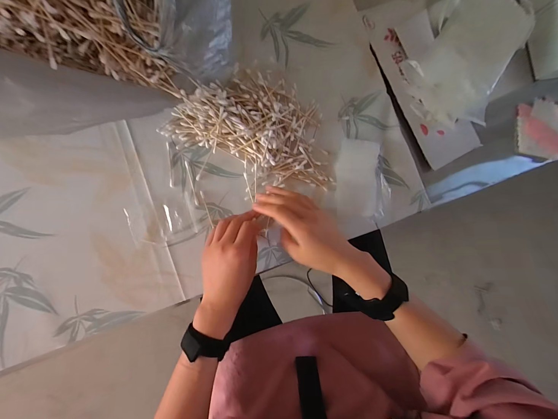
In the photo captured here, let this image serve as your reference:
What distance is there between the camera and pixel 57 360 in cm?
79.2

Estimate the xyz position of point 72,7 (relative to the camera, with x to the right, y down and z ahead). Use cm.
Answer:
(-22.3, -21.8, 26.7)

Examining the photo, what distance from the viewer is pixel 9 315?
0.354 m

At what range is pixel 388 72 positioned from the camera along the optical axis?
0.480 meters

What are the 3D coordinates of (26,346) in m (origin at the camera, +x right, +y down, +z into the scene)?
(-0.360, 0.195, 0.353)

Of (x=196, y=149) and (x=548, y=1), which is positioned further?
(x=548, y=1)

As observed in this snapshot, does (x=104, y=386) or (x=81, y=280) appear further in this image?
(x=104, y=386)

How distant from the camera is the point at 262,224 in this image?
0.401 meters

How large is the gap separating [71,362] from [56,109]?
89.4 centimetres

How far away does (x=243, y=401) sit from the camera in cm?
35.0

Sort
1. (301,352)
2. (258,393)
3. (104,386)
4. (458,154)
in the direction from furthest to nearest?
(104,386)
(458,154)
(301,352)
(258,393)

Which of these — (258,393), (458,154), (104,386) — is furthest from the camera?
(104,386)

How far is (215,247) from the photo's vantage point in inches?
13.24

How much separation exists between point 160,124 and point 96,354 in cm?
80.3

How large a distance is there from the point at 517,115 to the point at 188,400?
79.3 cm

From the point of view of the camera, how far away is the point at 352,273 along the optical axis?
330 mm

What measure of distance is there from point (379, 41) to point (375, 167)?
0.849 ft

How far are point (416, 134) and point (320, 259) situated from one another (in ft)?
1.120

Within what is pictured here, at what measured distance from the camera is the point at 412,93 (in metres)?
0.476

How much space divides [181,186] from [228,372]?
29.1 cm

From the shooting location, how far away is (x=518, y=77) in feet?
1.850

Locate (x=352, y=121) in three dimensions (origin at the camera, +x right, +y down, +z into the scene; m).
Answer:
(0.135, -0.160, 0.450)

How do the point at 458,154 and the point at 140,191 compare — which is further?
the point at 458,154
